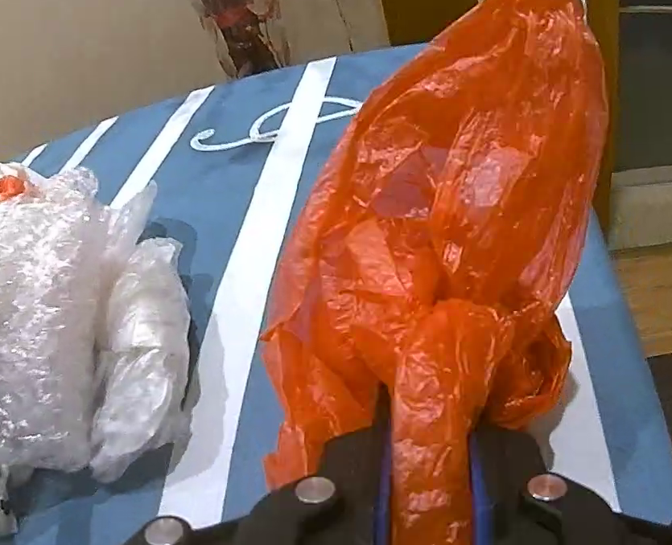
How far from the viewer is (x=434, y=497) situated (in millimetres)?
84

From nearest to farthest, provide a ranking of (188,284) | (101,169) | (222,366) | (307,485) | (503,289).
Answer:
(307,485)
(503,289)
(222,366)
(188,284)
(101,169)

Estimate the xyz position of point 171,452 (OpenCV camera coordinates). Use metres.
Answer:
(-0.069, 0.071, 0.182)

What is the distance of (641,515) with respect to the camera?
115 millimetres

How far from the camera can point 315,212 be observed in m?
0.14

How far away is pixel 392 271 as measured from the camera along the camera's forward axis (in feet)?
0.39

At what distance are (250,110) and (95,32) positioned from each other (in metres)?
0.73

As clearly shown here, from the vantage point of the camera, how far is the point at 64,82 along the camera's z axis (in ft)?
3.07

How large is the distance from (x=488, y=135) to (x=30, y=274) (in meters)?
0.17

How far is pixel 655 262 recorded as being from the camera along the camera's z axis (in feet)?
3.57

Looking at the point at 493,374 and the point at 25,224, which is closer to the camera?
the point at 493,374

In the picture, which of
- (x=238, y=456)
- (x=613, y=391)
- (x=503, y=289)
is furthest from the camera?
(x=238, y=456)

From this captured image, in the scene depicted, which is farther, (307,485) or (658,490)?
(658,490)

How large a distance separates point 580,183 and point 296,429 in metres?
0.09

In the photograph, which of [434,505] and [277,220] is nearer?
[434,505]

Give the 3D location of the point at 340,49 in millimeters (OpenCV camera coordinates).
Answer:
(-5, -410, 849)

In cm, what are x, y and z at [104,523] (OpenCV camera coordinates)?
(-9.8, 9.8, 16.5)

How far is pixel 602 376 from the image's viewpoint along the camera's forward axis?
0.502 ft

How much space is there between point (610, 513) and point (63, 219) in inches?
8.41

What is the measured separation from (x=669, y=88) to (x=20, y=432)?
4.801 feet

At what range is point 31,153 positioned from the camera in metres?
0.56

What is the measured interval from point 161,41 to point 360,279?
0.95 m

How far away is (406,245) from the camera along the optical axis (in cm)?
12.2
